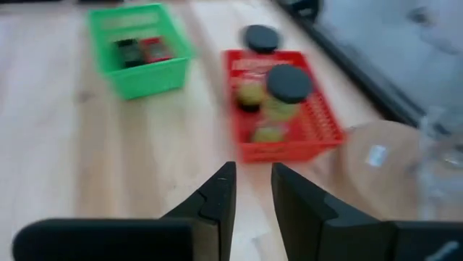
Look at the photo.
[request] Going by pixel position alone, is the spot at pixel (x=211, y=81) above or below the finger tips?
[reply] In the shot, the spot at pixel (x=211, y=81) is above the finger tips.
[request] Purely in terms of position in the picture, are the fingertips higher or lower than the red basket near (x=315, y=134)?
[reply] The fingertips are lower in the picture.
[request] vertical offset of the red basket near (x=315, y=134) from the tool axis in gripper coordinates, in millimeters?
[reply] Shift 45 mm down.
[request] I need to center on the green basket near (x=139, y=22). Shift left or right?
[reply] Pretty sure it's left.
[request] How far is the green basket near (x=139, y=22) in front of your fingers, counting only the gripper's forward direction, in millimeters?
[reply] Roughly 314 mm ahead of the tips.
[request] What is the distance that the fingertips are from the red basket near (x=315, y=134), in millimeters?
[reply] About 193 mm from the red basket near (x=315, y=134).
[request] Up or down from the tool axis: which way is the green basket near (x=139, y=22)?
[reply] It's up.
